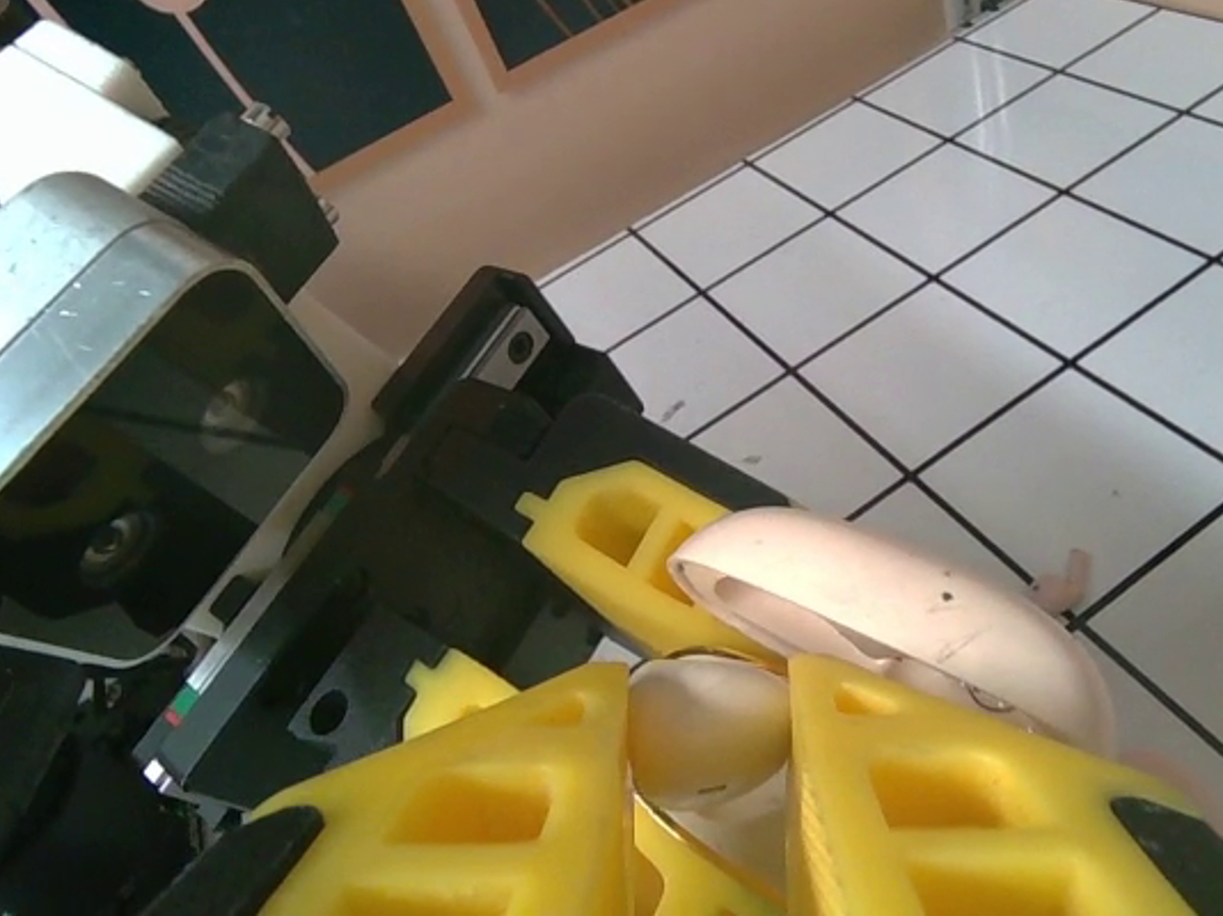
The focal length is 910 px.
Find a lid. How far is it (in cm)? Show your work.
Location: (805, 582)
Endpoints: (681, 546), (1100, 679)
Span in the image = sqrt((1100 - 681)**2 + (679 - 546)**2) = 440 px
Physical span ~ 4.7 cm
Distance from the camera = focal length * physical span / span in the image = 910 * 4.7 / 440 = 9.7 cm
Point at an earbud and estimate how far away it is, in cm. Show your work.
Location: (706, 715)
Endpoints: (708, 656), (708, 807)
Span in the image = 807 - 656 = 151 px
Physical span ~ 1.4 cm
Distance from the camera = focal length * physical span / span in the image = 910 * 1.4 / 151 = 8.4 cm
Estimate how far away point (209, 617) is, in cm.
13.7
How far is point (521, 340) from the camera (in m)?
0.161
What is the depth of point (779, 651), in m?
0.114
